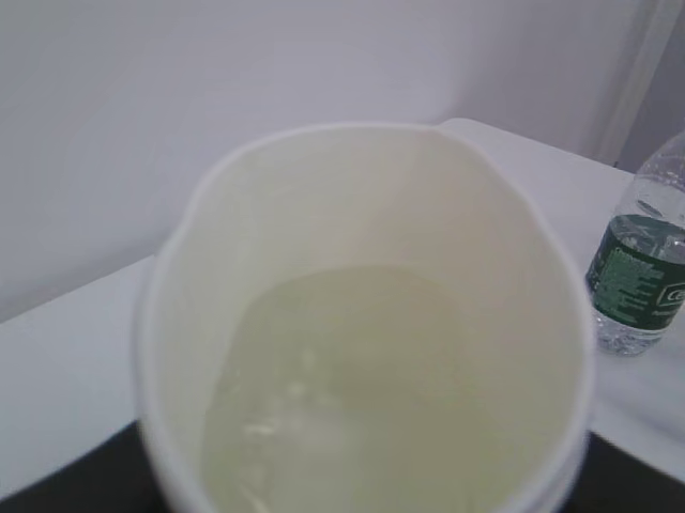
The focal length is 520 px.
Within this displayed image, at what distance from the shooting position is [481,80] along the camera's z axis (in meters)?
0.719

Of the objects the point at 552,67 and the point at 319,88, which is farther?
the point at 552,67

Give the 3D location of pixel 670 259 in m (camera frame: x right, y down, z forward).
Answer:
(0.193, 0.012, 0.312)

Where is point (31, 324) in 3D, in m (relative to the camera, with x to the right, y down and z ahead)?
(-0.195, 0.054, 0.334)

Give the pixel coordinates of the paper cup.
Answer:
(364, 320)

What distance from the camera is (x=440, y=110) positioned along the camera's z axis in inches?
26.38

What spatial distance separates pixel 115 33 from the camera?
0.302m

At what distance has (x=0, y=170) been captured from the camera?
29.2 centimetres

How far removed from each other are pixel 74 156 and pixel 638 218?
0.340 metres

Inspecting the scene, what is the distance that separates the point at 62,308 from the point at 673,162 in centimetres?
38.3

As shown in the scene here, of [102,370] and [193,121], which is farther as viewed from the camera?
[193,121]

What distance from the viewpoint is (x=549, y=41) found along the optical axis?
0.844m

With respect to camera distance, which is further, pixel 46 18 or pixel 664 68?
pixel 664 68

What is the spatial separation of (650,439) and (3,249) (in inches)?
15.74

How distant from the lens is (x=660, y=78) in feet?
4.754

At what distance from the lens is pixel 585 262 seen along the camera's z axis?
1.511 feet

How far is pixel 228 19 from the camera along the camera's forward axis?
0.361 m

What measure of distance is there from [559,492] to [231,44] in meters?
0.366
